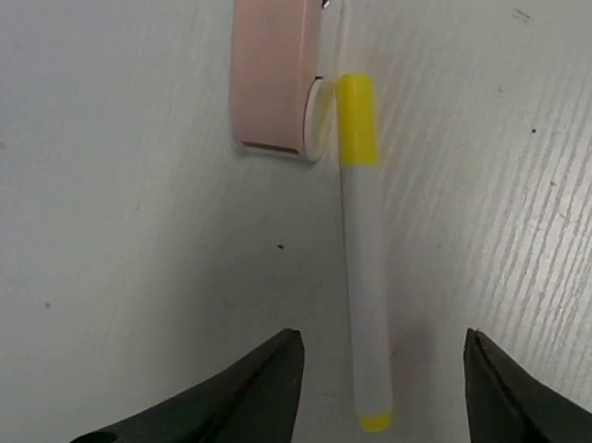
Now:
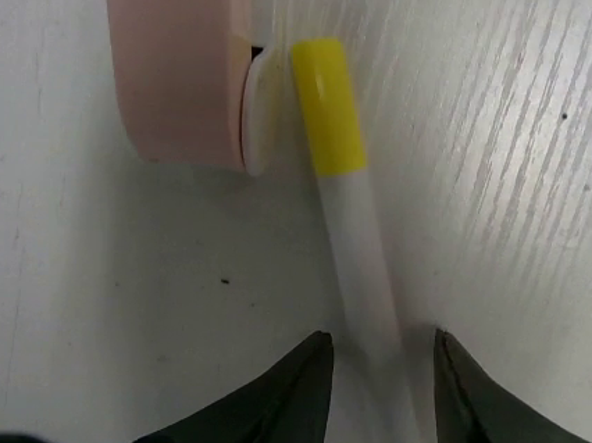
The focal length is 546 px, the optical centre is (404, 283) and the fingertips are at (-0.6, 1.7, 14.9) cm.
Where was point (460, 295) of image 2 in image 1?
[458, 262]
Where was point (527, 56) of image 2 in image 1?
[505, 89]
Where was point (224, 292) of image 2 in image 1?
[279, 253]
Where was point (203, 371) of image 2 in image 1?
[256, 317]
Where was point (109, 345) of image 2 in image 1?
[188, 295]
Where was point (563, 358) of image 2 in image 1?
[541, 320]
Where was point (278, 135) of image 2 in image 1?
[329, 135]
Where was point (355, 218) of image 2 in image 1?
[361, 202]
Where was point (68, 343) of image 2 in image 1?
[158, 294]
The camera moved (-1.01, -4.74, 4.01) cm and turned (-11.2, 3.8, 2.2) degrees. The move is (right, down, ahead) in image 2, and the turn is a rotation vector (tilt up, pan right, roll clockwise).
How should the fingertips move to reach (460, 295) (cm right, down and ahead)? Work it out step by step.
Same point in image 1: (458, 262)
Lens distortion: small
Corrected for the turn = (458, 262) rotated by (11.2, -3.8, -2.2) degrees = (420, 152)
Parallax in y = 152 - 295 = -143 px
Pixels from centre = 152 - 283 = -131 px
Depth = (focal length * move down - pixels from centre * move ahead) / parallax = (546 * (-4.74) - (-131) * 4.01) / (-143) = (-2588.04 - (-525.31)) / (-143) = -2062.73 / (-143) = 14.4 cm
Right of the camera = (x - centre x) * depth / focal length = (460 - 404) * 14.4 / 546 = 1.5 cm
Down from the camera = (y - centre y) * depth / focal length = (295 - 283) * 14.4 / 546 = 0.3 cm
Offset = (right, down, depth) - fingertips = (1.5, 0.3, 14.4) - (-0.6, 1.7, 14.9) = (2.1, -1.4, -0.5) cm
Between the fingers? maybe
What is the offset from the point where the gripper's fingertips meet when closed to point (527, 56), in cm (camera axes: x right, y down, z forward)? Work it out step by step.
Same point in image 1: (505, 89)
Lens distortion: small
Corrected for the turn = (505, 89) rotated by (11.2, -3.8, -2.2) degrees = (465, -43)
Parallax in y = -43 - 56 = -99 px
Pixels from centre = -43 - 283 = -326 px
Depth = (focal length * move down - pixels from centre * move ahead) / parallax = (546 * (-4.74) - (-326) * 4.01) / (-99) = (-2588.04 - (-1307.26)) / (-99) = -1280.78 / (-99) = 12.9 cm
Right of the camera = (x - centre x) * depth / focal length = (527 - 404) * 12.9 / 546 = 2.9 cm
Down from the camera = (y - centre y) * depth / focal length = (56 - 283) * 12.9 / 546 = -5.4 cm
Offset = (right, down, depth) - fingertips = (2.9, -5.4, 12.9) - (-0.6, 1.7, 14.9) = (3.5, -7.1, -2.0) cm
Between the fingers? no
